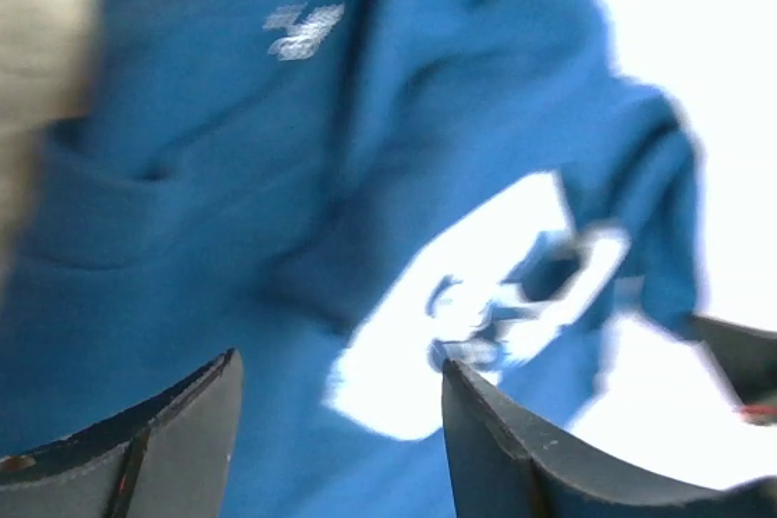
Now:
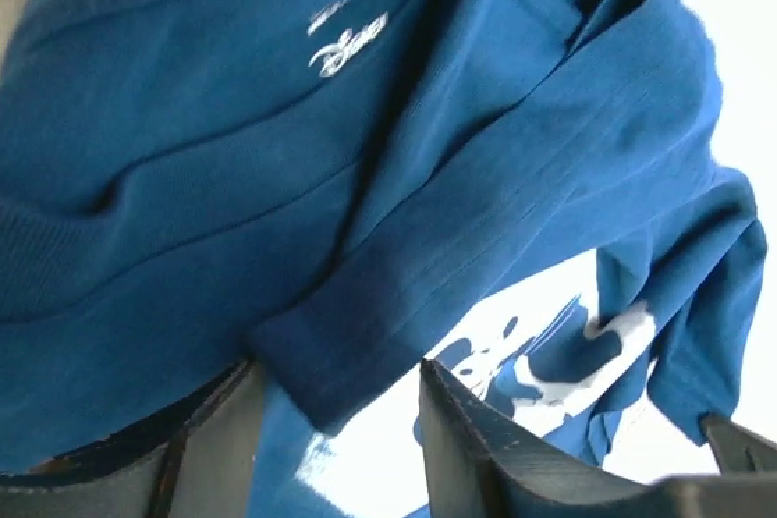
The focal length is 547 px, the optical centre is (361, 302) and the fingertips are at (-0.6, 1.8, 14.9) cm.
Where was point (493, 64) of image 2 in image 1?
[425, 27]
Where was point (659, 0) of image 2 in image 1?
out of view
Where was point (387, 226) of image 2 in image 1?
[370, 171]
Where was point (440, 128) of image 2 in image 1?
[395, 86]
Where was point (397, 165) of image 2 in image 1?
[366, 120]
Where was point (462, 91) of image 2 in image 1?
[406, 53]
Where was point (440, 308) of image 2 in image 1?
[417, 228]
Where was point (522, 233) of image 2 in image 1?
[475, 158]
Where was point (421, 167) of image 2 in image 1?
[385, 119]
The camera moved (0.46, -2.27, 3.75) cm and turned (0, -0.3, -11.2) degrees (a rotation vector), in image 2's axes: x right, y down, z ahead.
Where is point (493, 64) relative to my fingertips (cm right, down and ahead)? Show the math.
Same point in image 1: (425, 27)
Lens distortion: small, but the parallax is too slight for a reliable depth
Estimated depth ≈ 14.2 cm
Right of the camera = (x - centre x) * depth / focal length = (493 - 361) * 14.2 / 547 = 3.4 cm
Down from the camera = (y - centre y) * depth / focal length = (64 - 302) * 14.2 / 547 = -6.2 cm
From the fingertips = (right, down, depth) - fingertips = (3.4, -6.2, 14.2) - (-0.6, 1.8, 14.9) = (4.0, -8.0, -0.7) cm
Between the fingers? no
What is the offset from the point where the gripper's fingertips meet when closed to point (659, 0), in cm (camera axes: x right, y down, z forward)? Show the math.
Same point in image 1: out of view, so can't triangulate
Estimated depth ≈ 14.2 cm
Right of the camera ≈ 7.9 cm
Down from the camera ≈ -8.0 cm
From the fingertips = (right, down, depth) - fingertips = (7.9, -8.0, 14.2) - (-0.6, 1.8, 14.9) = (8.5, -9.8, -0.7) cm
Between the fingers? no
